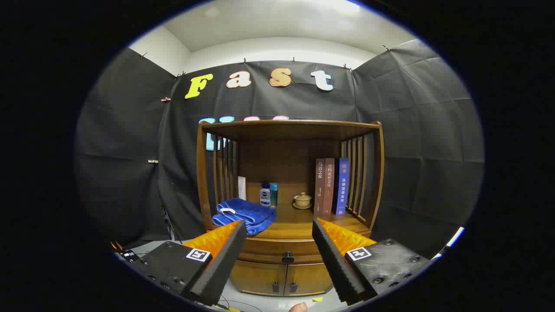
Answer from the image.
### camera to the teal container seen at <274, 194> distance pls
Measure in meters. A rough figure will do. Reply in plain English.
Somewhere near 0.63 metres.

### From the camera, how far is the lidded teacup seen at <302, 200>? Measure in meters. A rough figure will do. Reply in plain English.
Maybe 0.61 metres.

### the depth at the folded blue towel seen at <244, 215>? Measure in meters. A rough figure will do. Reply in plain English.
Somewhere near 0.42 metres.

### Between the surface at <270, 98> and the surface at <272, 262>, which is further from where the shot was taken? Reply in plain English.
Probably the surface at <270, 98>.

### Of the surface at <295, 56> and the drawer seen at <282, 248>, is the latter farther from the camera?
No

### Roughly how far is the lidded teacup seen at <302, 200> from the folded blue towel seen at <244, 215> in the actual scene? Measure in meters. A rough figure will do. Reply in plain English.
~0.29 metres

